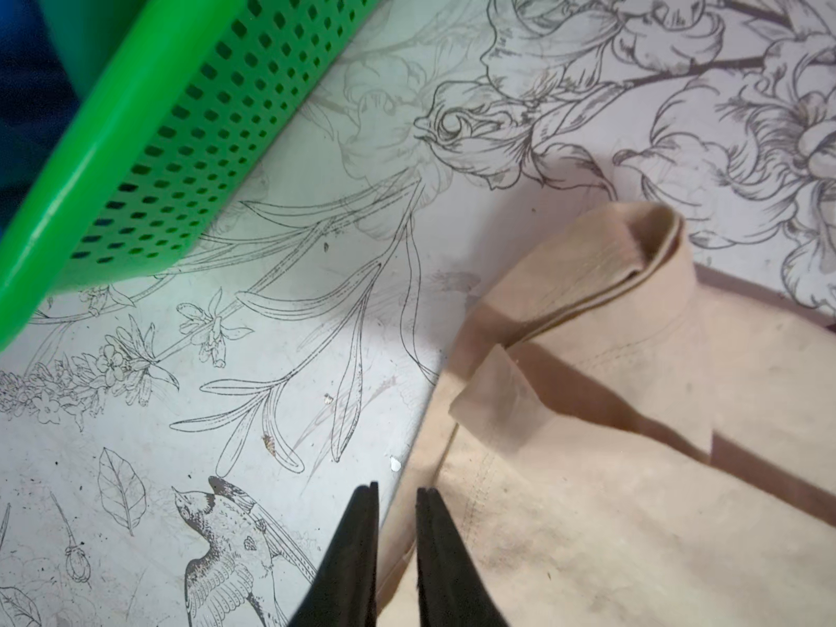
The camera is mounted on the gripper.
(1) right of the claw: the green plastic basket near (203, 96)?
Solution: no
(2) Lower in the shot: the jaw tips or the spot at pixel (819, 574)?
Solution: the spot at pixel (819, 574)
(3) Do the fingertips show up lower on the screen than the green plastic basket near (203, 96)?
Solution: yes
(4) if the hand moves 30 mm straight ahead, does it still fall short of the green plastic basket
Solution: yes
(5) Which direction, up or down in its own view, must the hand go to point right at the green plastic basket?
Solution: up
